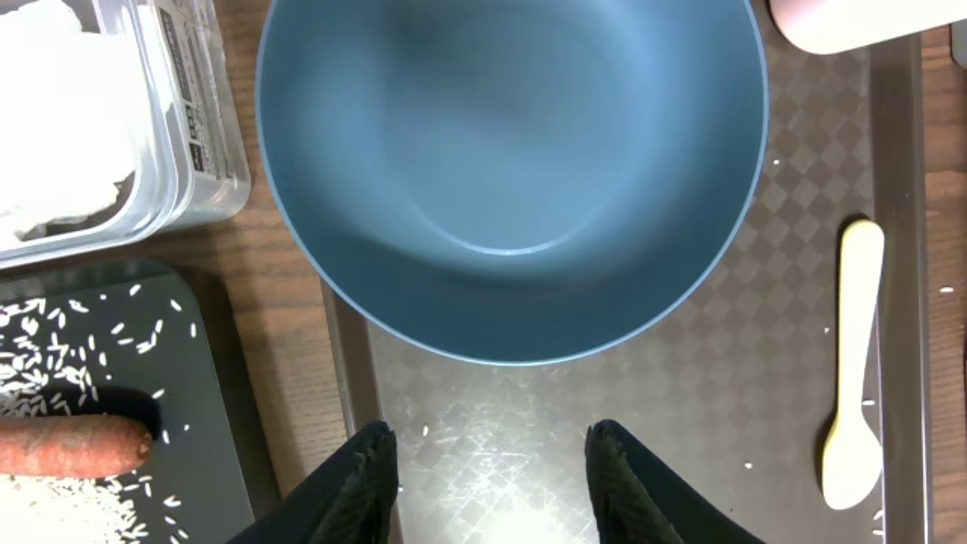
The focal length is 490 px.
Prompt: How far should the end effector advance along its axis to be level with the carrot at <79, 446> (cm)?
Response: Around 8.6 cm to go.

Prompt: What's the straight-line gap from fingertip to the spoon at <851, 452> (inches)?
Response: Around 10.7 in to the spoon at <851, 452>.

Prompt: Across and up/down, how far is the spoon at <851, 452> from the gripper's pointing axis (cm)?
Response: Aligning the claw with the spoon at <851, 452> in gripper coordinates takes 20.0 cm to the right and 13.4 cm down.

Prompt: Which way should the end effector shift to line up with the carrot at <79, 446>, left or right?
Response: I'd say left.

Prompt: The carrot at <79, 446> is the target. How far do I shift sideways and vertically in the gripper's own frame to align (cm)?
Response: It's 17.8 cm to the left and 8.9 cm down.

